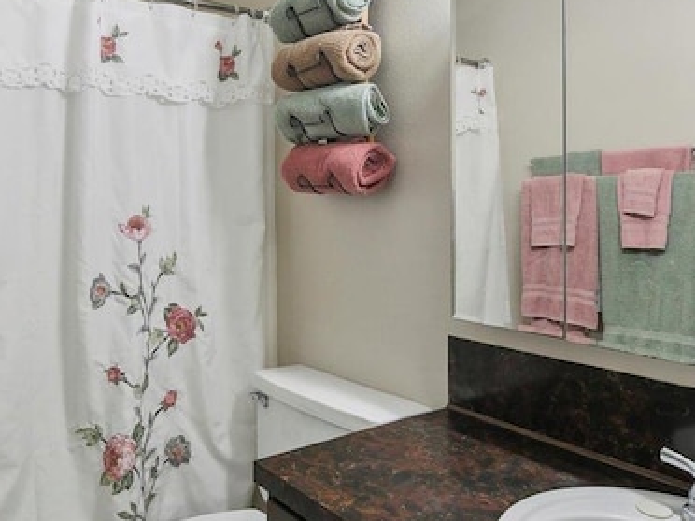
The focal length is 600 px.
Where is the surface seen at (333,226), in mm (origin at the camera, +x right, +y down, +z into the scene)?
(-48, -103, 1807)

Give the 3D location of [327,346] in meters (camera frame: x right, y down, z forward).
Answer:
(-0.07, 0.26, 1.86)

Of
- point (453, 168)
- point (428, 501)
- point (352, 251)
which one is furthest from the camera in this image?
point (352, 251)

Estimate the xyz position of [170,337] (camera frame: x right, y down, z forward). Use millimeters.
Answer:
(-539, 232, 1792)

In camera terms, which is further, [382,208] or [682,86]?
[382,208]

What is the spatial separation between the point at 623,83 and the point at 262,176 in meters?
1.14

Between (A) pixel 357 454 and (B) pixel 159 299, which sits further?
(B) pixel 159 299

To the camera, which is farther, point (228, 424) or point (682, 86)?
point (228, 424)

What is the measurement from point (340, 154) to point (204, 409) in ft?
3.06

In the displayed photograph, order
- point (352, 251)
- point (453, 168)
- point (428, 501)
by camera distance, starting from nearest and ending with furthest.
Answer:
point (428, 501)
point (453, 168)
point (352, 251)

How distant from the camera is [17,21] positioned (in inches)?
57.3

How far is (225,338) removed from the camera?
1917 mm

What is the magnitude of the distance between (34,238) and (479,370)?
118cm

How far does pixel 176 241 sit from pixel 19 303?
47 centimetres

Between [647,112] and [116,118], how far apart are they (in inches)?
51.4

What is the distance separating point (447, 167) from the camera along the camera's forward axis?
4.83 ft

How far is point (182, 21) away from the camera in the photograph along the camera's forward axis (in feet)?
5.71

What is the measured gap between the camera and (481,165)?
1374 mm

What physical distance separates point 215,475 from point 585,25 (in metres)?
1.61

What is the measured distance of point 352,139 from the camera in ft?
5.09

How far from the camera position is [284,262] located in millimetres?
2026

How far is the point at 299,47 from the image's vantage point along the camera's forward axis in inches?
60.6

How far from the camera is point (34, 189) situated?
153 centimetres
